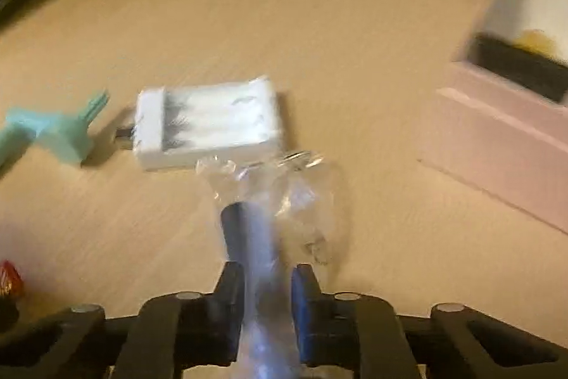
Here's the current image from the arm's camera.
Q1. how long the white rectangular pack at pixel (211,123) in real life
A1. 8.1 centimeters.

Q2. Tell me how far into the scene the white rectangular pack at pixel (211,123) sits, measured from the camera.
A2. 25.4 centimeters.

